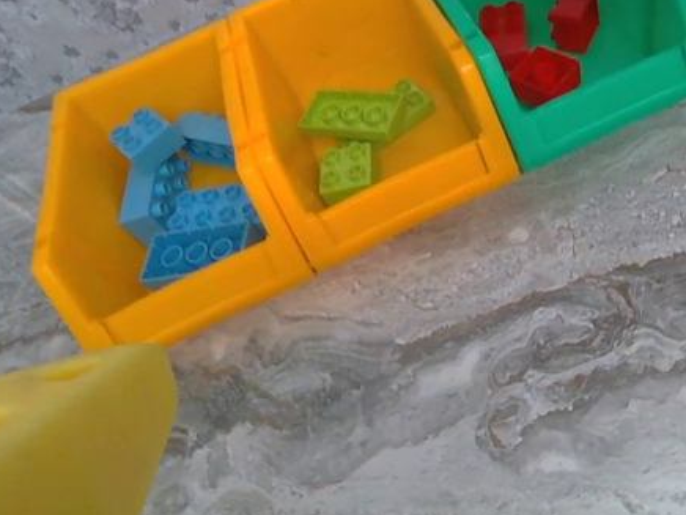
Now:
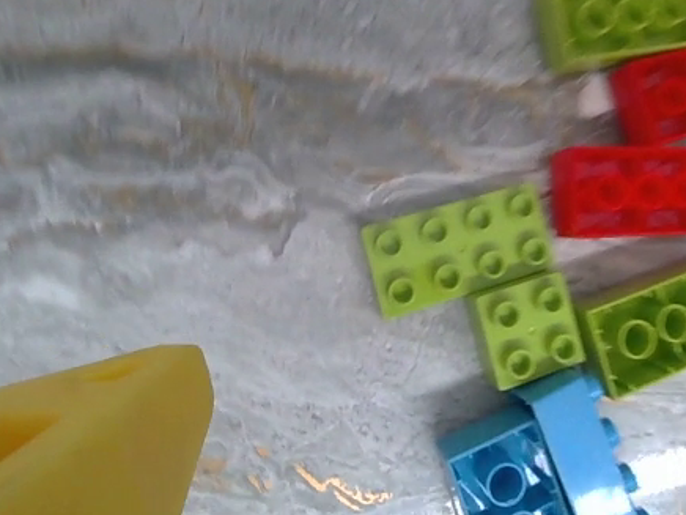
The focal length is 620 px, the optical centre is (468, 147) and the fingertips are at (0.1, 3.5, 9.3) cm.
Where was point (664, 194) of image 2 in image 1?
out of view
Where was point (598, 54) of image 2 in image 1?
out of view
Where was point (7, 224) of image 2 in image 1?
[516, 424]
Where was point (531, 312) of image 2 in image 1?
out of view
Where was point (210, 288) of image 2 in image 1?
[662, 430]
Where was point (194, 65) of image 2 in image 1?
[585, 286]
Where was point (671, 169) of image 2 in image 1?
out of view
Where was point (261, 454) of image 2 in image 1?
out of view
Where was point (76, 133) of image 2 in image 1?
[533, 352]
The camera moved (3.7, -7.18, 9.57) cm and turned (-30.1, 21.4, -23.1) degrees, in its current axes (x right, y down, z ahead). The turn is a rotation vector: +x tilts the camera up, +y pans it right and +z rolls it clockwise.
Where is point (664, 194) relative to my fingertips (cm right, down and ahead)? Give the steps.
Same point in image 1: out of view, so can't triangulate
Estimated depth ≈ 22.2 cm
Right of the camera = (x - centre x) * depth / focal length = (664 - 468) * 22.2 / 620 = 7.0 cm
Down from the camera = (y - centre y) * depth / focal length = (194 - 147) * 22.2 / 620 = 1.7 cm
Offset = (right, down, depth) - fingertips = (7.0, 1.7, 22.2) - (0.1, 3.5, 9.3) = (6.9, -1.8, 12.9) cm
If I closed now, would that point be between the fingertips? no
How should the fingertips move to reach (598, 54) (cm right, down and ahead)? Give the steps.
Same point in image 1: out of view, so can't triangulate
Estimated depth ≈ 22.2 cm
Right of the camera = (x - centre x) * depth / focal length = (598 - 468) * 22.2 / 620 = 4.7 cm
Down from the camera = (y - centre y) * depth / focal length = (54 - 147) * 22.2 / 620 = -3.3 cm
Offset = (right, down, depth) - fingertips = (4.7, -3.3, 22.2) - (0.1, 3.5, 9.3) = (4.6, -6.8, 12.9) cm
If I closed now, would that point be between the fingertips? no
